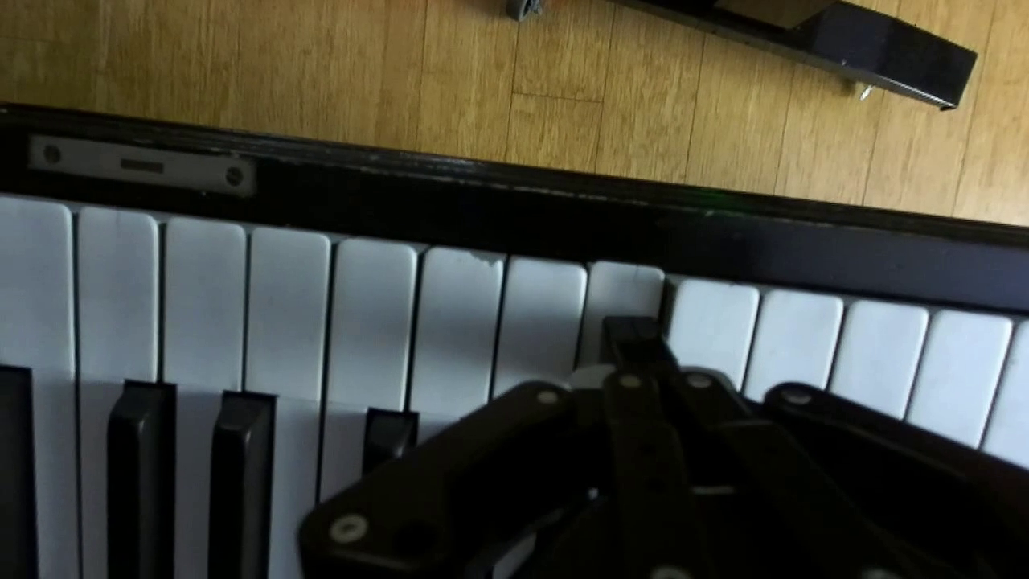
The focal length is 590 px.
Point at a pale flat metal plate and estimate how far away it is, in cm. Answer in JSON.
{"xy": [141, 165], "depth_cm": 17.7}
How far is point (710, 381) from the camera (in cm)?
12.8
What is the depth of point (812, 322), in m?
0.164
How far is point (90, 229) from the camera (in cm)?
16.2
